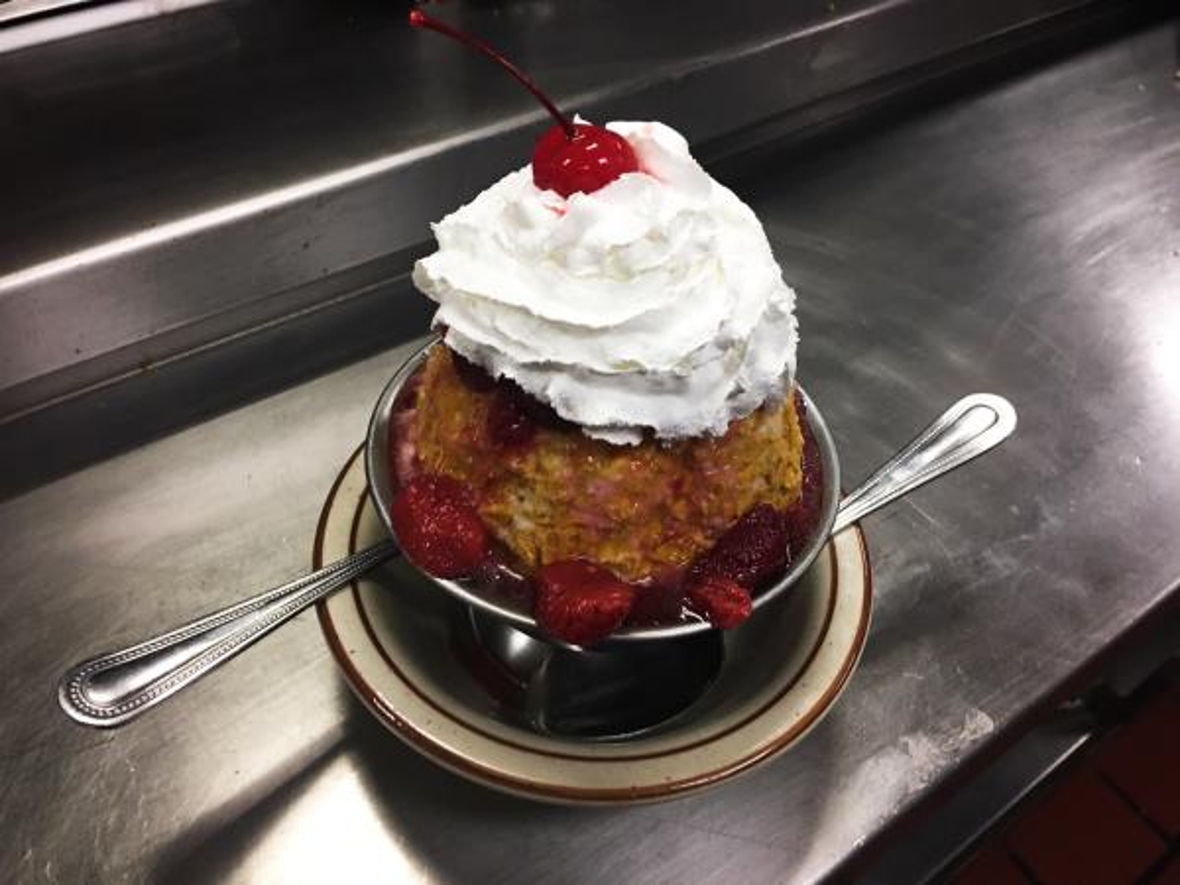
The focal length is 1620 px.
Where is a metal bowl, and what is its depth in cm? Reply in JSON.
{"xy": [526, 618], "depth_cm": 37.4}
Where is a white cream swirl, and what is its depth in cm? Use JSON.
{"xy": [618, 295], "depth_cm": 37.7}
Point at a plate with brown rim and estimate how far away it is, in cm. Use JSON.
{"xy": [569, 769], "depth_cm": 36.8}
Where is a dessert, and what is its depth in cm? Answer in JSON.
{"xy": [604, 388], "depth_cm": 37.3}
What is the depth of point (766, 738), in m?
0.377
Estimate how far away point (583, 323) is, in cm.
37.1
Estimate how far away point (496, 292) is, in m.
0.376
